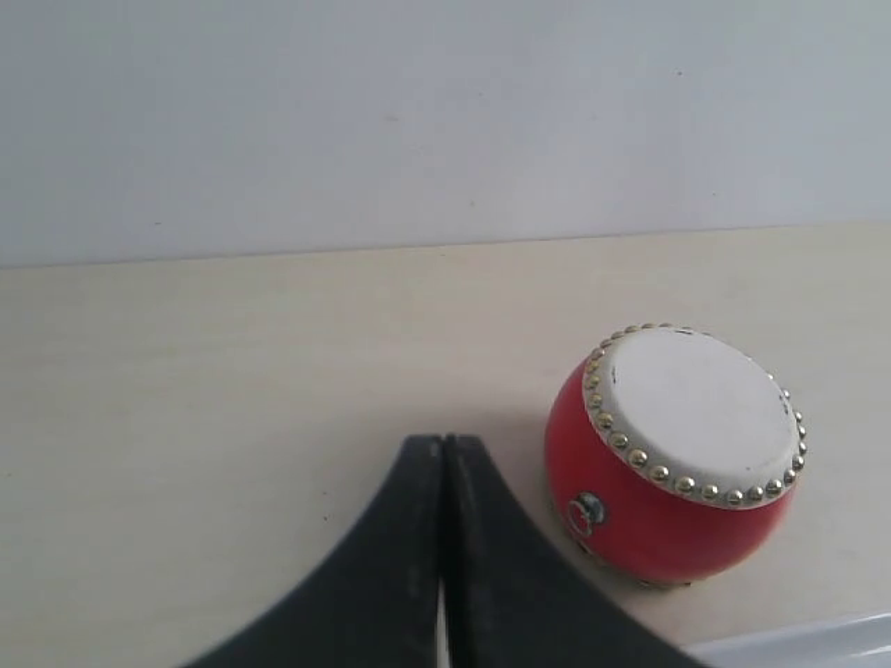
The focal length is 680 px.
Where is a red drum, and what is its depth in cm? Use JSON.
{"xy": [675, 448], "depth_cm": 36.2}
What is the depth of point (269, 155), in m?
0.544
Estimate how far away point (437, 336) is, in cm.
55.8
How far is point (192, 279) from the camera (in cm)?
56.7
